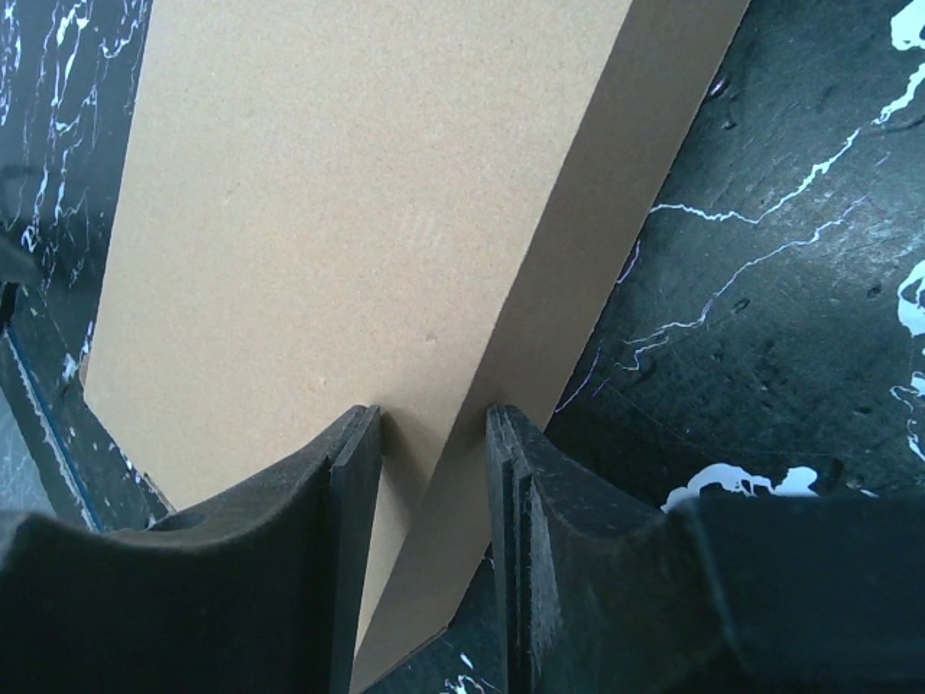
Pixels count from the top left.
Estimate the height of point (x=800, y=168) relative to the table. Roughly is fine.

It's 0 cm up.

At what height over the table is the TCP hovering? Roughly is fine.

The drop is 5 cm.

